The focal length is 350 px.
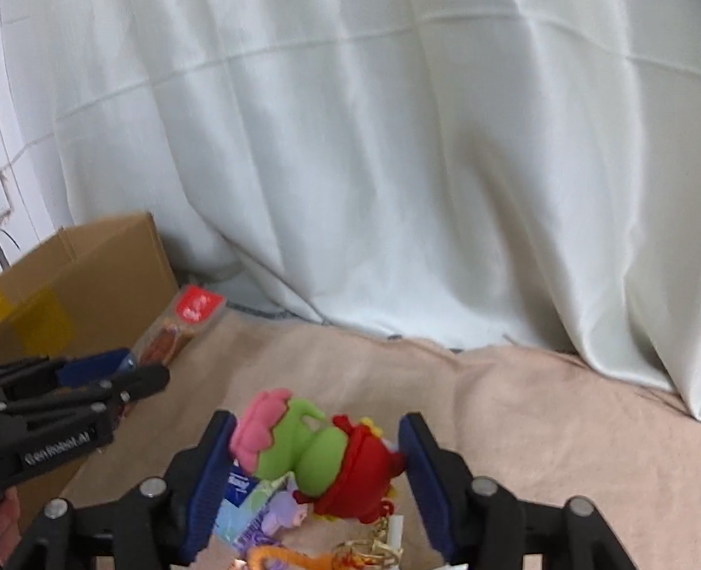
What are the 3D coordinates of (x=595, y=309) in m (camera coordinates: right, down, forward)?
(0.203, 0.013, 0.242)

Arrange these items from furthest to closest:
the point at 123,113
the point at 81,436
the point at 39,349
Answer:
the point at 123,113 → the point at 39,349 → the point at 81,436

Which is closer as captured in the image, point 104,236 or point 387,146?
point 387,146

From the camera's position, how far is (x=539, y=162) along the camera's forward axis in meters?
0.207

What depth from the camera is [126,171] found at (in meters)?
0.338

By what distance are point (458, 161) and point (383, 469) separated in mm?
241

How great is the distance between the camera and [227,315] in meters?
0.406

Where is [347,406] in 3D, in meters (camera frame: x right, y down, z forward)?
(-0.001, 0.102, 0.287)

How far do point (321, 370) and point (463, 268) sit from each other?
172mm

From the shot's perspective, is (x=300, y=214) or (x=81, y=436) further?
(x=300, y=214)

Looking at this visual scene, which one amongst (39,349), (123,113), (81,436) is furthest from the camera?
(123,113)

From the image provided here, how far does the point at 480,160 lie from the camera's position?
0.243m

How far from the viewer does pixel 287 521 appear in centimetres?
19.0

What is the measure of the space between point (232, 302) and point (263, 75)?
0.300 meters

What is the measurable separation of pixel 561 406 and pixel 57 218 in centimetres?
68.4

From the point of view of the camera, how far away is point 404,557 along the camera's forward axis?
171 mm

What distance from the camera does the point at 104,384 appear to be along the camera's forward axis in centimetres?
14.2

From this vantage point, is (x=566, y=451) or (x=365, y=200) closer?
(x=566, y=451)

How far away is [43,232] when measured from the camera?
43.7 cm

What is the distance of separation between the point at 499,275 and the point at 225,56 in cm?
32.2

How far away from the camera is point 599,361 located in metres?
0.259

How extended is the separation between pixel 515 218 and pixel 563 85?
0.115 metres

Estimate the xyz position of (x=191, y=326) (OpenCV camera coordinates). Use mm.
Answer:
(-107, 26, 220)
